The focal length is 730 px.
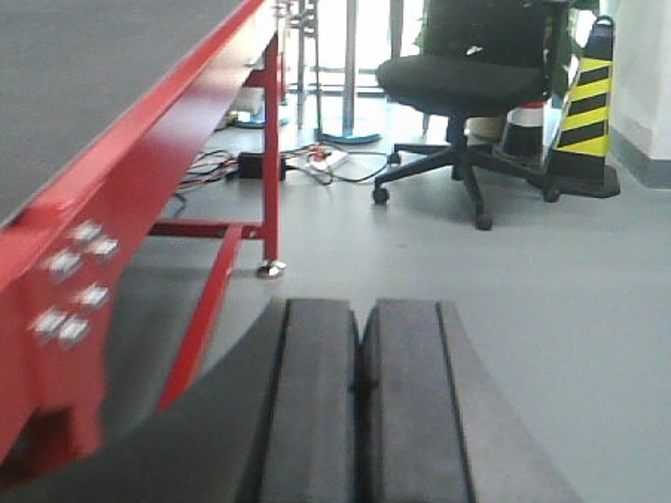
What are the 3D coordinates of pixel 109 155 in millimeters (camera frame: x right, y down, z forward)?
(-185, -79, 603)

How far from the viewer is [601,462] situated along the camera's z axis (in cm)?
139.4

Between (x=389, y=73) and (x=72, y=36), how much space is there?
1.473m

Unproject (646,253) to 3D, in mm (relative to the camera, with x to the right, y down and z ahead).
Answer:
(921, 5, 2178)

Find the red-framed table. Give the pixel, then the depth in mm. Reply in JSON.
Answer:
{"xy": [112, 194], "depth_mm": 600}

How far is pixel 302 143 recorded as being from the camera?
3051mm

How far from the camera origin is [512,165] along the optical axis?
250.2cm

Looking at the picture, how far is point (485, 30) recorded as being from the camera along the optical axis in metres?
2.521

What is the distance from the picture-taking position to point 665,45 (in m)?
2.507

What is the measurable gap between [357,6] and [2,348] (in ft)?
8.758

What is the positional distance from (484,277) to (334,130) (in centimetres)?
129.1

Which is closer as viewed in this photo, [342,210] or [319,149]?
[342,210]

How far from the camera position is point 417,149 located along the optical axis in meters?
2.710

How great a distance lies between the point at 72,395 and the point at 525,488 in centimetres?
50.5

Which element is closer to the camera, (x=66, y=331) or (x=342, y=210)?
(x=66, y=331)

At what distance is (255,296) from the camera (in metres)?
1.911

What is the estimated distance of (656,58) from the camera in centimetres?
257.2

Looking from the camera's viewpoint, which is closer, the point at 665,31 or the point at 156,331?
the point at 156,331
